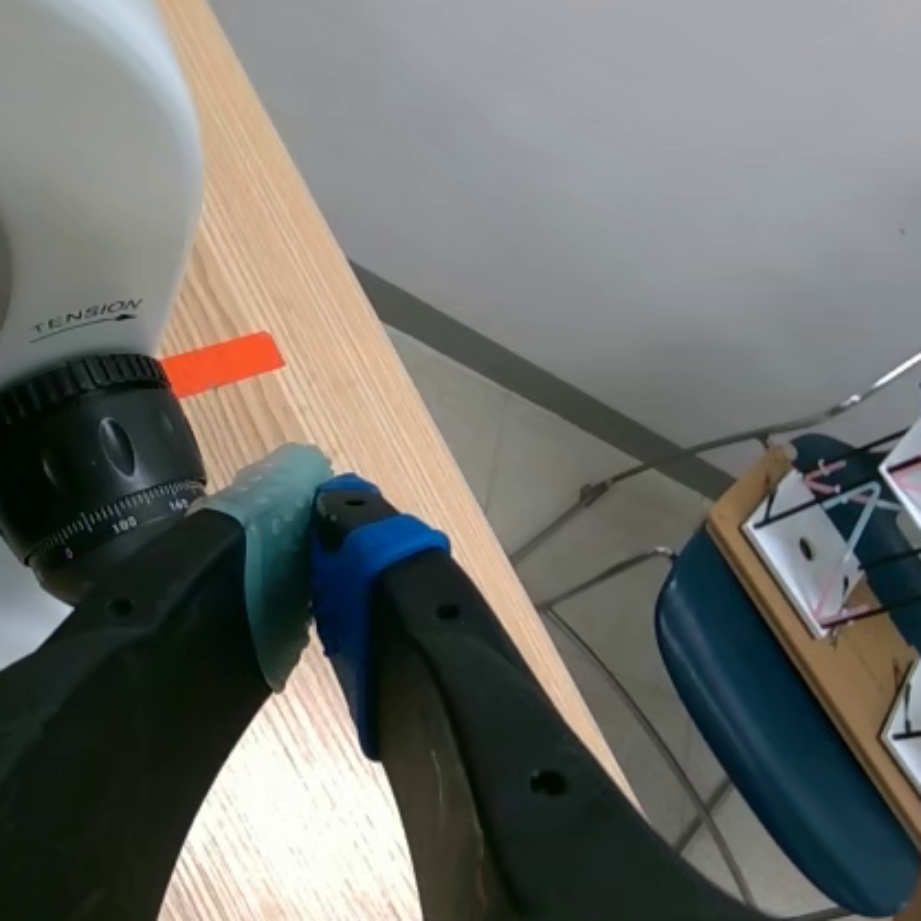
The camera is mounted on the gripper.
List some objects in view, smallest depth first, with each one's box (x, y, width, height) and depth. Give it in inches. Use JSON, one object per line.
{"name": "orange tape strip", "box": [160, 332, 124, 66], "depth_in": 15.8}
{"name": "white plastic panel", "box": [743, 470, 119, 167], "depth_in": 39.3}

